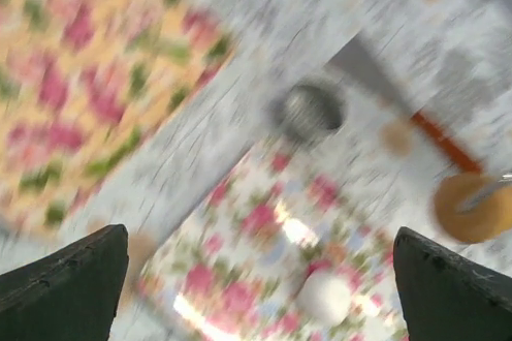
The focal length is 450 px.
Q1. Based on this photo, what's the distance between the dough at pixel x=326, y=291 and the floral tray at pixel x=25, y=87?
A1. 33.5 cm

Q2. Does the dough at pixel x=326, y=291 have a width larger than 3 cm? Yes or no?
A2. yes

